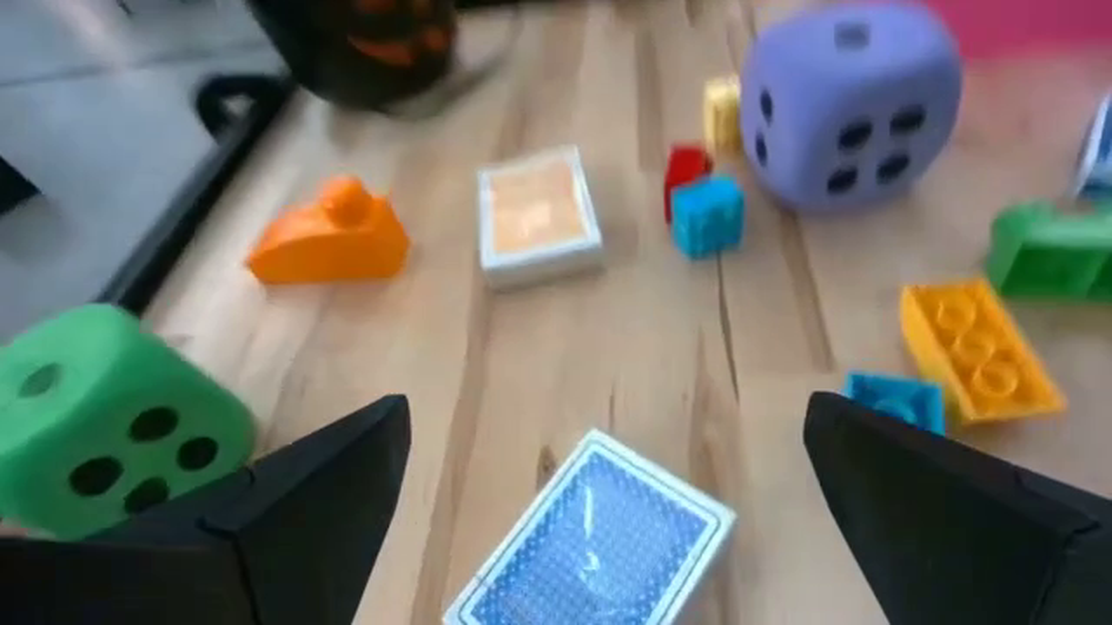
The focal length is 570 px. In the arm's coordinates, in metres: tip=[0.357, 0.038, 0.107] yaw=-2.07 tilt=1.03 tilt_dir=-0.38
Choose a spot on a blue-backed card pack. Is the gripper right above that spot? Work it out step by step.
Blue-backed card pack: pixel (608, 549)
Going straight down, the gripper lands at: (652, 561)
Error right in the picture ≈ -0.014 m
Error up in the picture ≈ 0.005 m
Picture right, in the arm's axes = (cos(yaw), sin(yaw)) = (cos(-2.07), sin(-2.07)) = (-0.479, -0.878)
Picture up, in the arm's axes = (-sin(yaw), cos(yaw)) = (0.878, -0.479)
Move = error right × picture right + error up × picture up = -0.014 × (-0.479, -0.878) + 0.005 × (0.878, -0.479) = (0.011, 0.010) m
New position = tip + move = (0.357, 0.038) + (0.011, 0.010) = (0.368, 0.048) m
Length of the move = √(0.011² + 0.010²) = 0.015 m
Lined up (within 0.02 m)? 0.015 < 0.02, so yes
